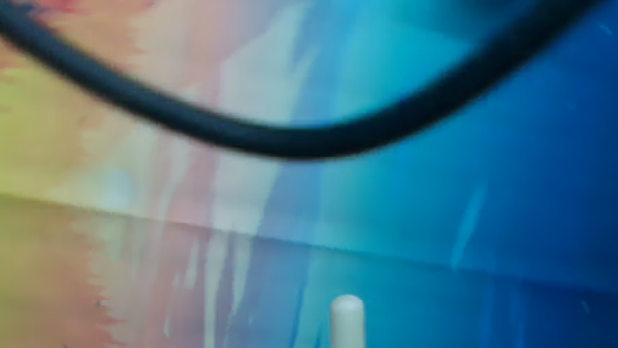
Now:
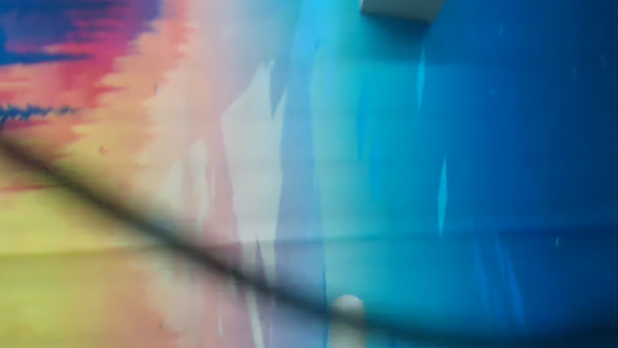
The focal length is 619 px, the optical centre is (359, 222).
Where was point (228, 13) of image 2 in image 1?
out of view
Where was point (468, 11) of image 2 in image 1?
out of view
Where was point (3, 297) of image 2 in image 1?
out of view
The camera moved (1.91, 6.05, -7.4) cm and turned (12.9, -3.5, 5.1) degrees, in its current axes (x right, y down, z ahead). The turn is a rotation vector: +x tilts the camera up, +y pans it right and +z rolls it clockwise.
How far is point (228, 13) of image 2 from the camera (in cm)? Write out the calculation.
In image 1: out of view, so can't triangulate
Estimated depth ≈ 47.7 cm
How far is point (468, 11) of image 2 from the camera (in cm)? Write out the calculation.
In image 1: out of view, so can't triangulate
Estimated depth ≈ 49.7 cm
